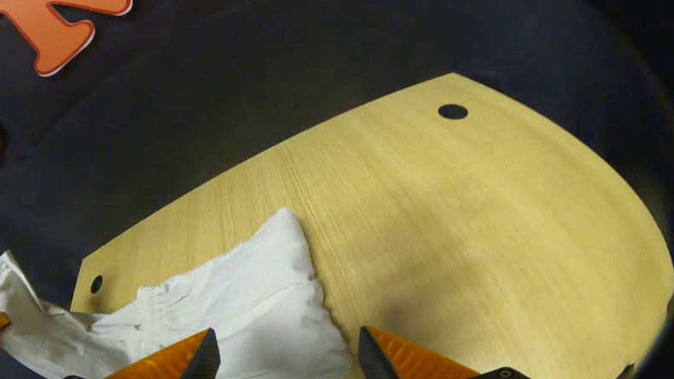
Q1. What's the distance to the trousers at pixel (238, 313) from the camera position (centimeters)? Number only.
A1. 24.2

Q2. What depth does the camera see the spot at (199, 302) at (centimeters)? Number only.
A2. 27.8

Q3. How much is the distance from the trousers at pixel (238, 313) to the spot at (470, 280) (centimeters)? Number only.
A3. 24.5

Q4. Please report the distance between the lens and the spot at (84, 149). Answer in centimeters. Number only.
A4. 31.5

Q5. Compared with the spot at (443, 200), is the spot at (430, 256) closer to the camera? Yes or no?
A5. yes

Q6. What's the range from the camera to the spot at (470, 280) (centimeters)? Number only.
A6. 24.3

